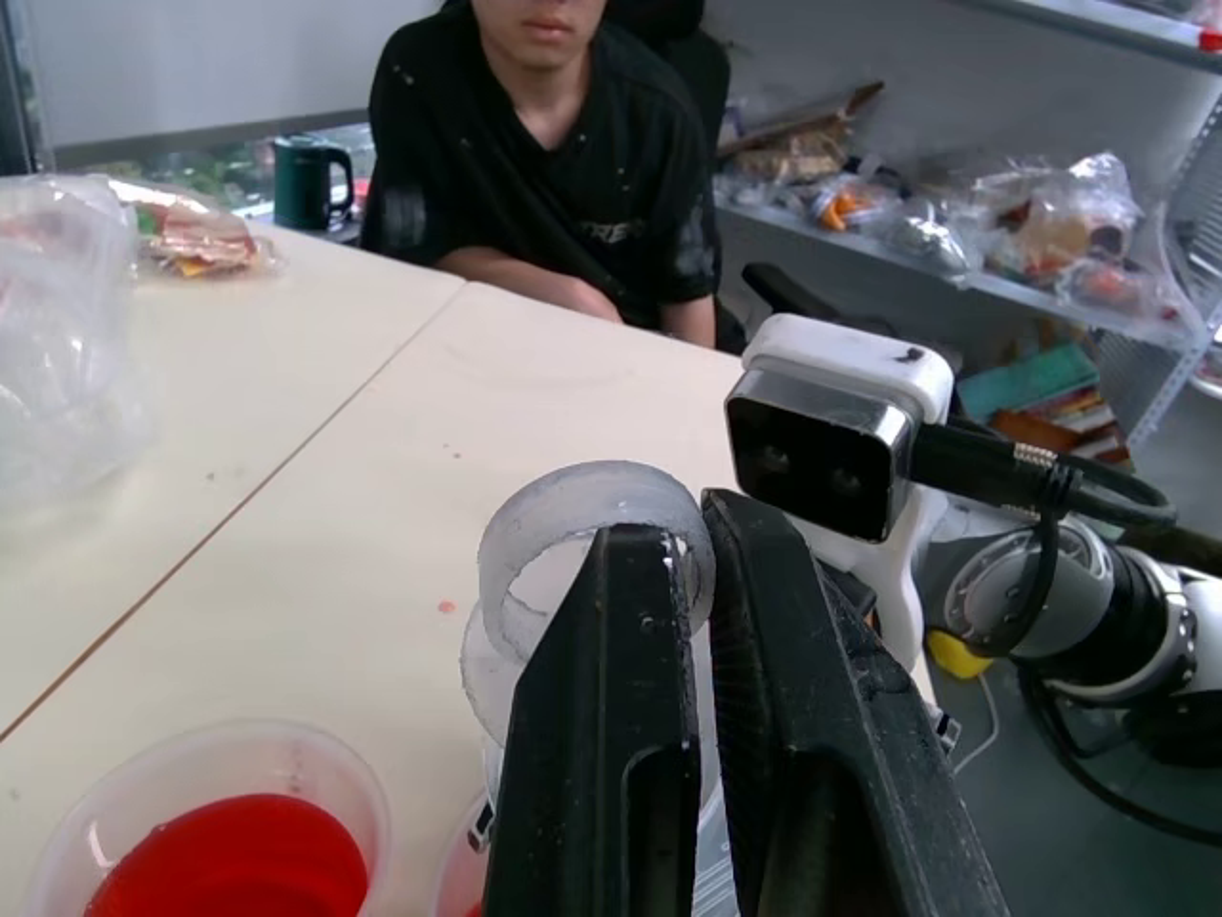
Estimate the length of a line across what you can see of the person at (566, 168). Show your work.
Physical size ≈ 40.5 cm
Endpoints: (377, 155), (710, 178)
Apparent size = sqrt((710 - 377)^2 + (178 - 155)^2) = 334 px
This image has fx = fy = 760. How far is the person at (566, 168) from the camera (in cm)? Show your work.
Depth = focal length * physical size / apparent size = 760 * 40.5 / 334 = 92.2 cm
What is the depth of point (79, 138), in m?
0.880
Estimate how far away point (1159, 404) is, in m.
1.350
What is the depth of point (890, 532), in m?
0.225
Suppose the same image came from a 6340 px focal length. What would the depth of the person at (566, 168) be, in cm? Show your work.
Depth = focal length * physical size / apparent size = 6340 * 40.5 / 334 = 768.8 cm
